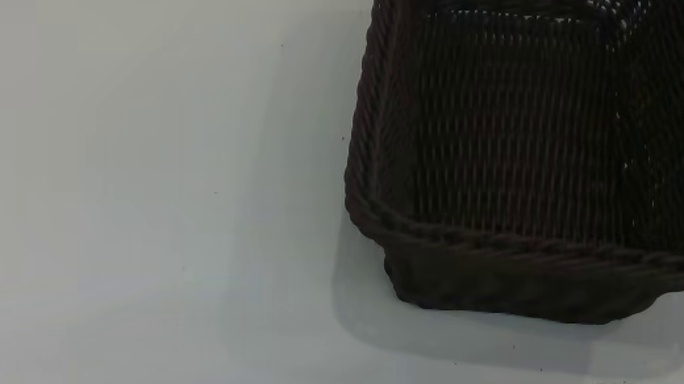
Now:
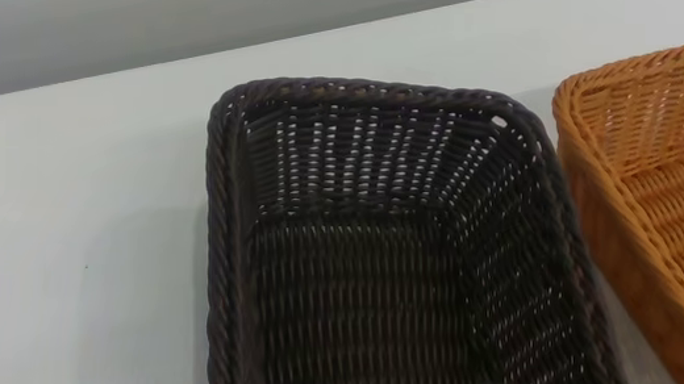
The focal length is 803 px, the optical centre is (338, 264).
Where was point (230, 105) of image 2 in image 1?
out of view
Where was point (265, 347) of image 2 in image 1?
[420, 110]
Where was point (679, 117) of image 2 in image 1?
out of view
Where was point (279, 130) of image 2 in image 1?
out of view
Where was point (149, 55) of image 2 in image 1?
out of view
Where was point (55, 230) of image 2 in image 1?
[262, 11]
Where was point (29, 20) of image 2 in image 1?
out of view
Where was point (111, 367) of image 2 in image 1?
[290, 108]
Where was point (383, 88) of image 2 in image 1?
out of view
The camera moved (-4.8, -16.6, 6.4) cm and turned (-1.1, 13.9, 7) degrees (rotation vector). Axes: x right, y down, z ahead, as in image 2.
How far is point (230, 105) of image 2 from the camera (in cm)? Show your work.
Match in image 1: out of view, so can't triangulate
Depth by eye ≈ 46.1 cm
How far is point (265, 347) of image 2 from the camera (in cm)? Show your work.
Match in image 1: (420, 110)
Lens distortion: small
With the camera's turn undone = (420, 110) rotated by (1.1, -13.9, -7) degrees = (204, 96)
Parallax in y = 96 − 347 = -251 px
Pixels from centre = 96 − 264 = -168 px
Depth = (focal length × move down − pixels from centre × move ahead) ÷ parallax = (803 × (-16.6) − (-168) × 6.4) ÷ (-251) = (-13329.8 − (-1075.2)) ÷ (-251) = -12254.6 ÷ (-251) = 48.8 cm
